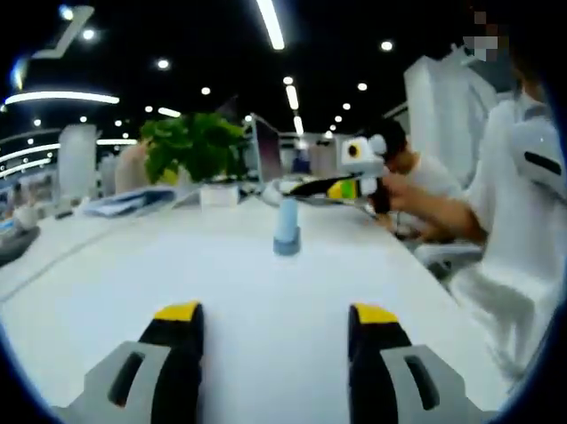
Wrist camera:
Check: the spot at 179,228 nearer than 60 centimeters to camera? Yes or no?
yes

What's the distance to the spot at 290,61 from the camera position? Reply in plain English.
The camera depth at the spot at 290,61 is 263.4 centimeters.

Estimate how far from the lens the spot at 391,254 is. Reply in plain English.
In camera coordinates, the spot at 391,254 has a depth of 20.3 centimeters.

Give me the depth of the spot at 137,309. Reply in plain English.
Measured from the camera, the spot at 137,309 is 9.8 centimeters away.

How far is the spot at 398,333 from where the picture was taken? Reply in plain English.
The range from the camera to the spot at 398,333 is 6.5 centimeters.

depth from camera for the spot at 312,378
Reply in plain English.
Relative to the camera, the spot at 312,378 sits at a depth of 6.6 centimeters.

